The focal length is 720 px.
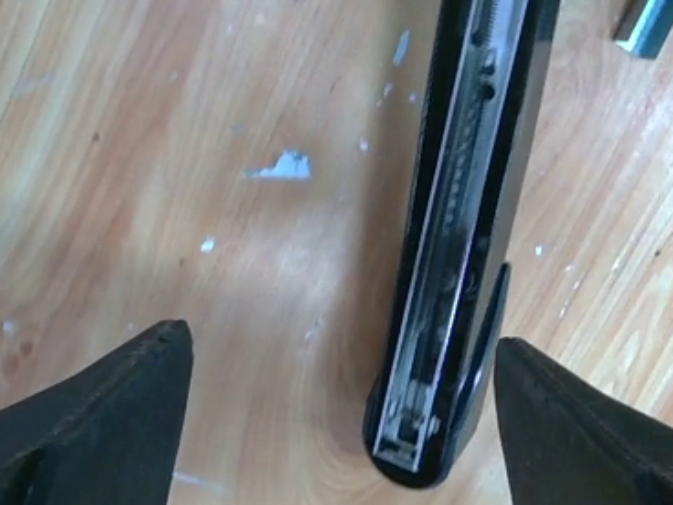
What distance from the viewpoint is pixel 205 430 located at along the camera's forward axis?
20.0 cm

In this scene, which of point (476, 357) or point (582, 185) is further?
point (582, 185)

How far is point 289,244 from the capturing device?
190 mm

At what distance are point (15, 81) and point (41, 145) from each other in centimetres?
1.5

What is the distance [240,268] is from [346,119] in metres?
0.047

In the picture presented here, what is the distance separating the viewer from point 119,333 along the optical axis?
182mm

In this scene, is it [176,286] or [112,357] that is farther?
[176,286]

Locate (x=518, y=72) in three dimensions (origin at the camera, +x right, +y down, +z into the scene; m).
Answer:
(0.040, -0.040, 0.157)

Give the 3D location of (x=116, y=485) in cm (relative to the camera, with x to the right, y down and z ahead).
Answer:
(-3.2, 3.4, 10.4)

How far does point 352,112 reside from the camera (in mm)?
184

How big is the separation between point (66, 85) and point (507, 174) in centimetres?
10.1

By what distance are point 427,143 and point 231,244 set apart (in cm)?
5.6

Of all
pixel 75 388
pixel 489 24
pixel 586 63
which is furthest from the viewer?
pixel 586 63

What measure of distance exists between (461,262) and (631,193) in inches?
3.48

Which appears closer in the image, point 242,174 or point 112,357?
point 112,357

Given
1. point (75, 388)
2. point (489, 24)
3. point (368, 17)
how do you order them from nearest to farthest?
point (75, 388)
point (489, 24)
point (368, 17)

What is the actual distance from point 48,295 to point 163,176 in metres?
0.040

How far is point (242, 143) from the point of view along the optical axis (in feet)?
0.580

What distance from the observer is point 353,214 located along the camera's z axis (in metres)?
0.194

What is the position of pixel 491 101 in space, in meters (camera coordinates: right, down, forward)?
(0.035, -0.034, 0.160)

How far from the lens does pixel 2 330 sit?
171 mm

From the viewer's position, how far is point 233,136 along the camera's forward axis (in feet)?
0.575

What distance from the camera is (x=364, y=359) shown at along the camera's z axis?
0.212 m
